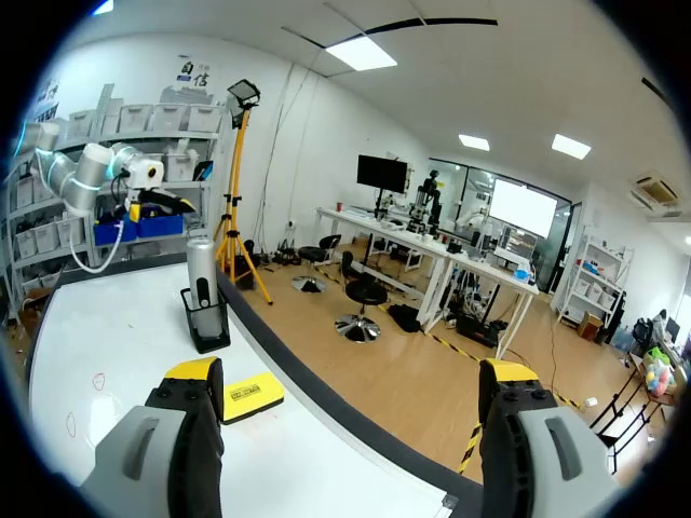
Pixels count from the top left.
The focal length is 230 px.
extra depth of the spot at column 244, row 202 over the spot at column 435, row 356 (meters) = 0.78
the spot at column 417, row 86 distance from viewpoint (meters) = 2.35
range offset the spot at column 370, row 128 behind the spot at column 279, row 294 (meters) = 1.42
